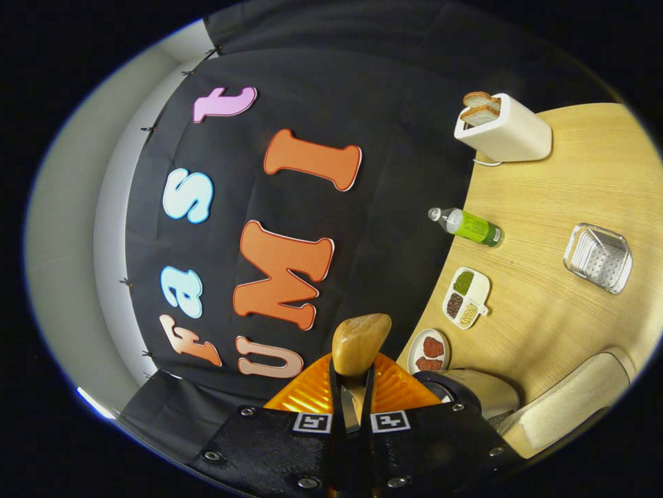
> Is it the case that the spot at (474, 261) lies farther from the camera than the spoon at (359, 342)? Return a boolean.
true
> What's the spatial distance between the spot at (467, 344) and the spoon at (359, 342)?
54.8 cm
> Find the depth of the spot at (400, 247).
68.3 cm
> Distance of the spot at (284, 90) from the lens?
55.5 cm
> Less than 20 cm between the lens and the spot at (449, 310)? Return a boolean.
false
